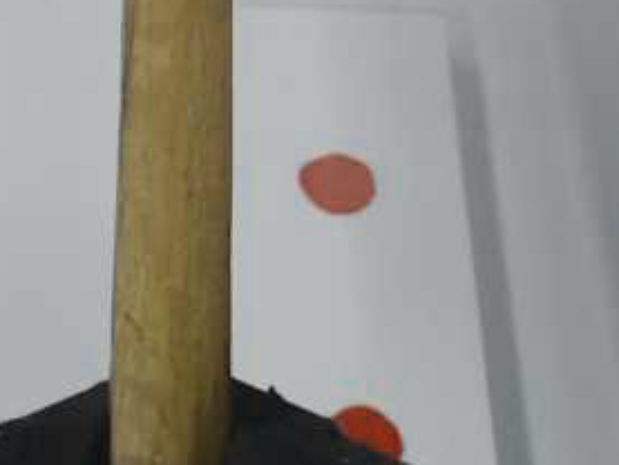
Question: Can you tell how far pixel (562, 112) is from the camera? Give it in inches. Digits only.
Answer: 14.8

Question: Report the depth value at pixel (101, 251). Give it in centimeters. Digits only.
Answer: 34.3

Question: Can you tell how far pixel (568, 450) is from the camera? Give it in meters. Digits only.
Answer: 0.332

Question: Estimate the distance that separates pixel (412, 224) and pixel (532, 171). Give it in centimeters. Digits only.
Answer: 4.8

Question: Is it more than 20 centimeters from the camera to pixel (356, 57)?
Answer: Yes

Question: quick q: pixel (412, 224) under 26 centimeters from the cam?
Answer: No

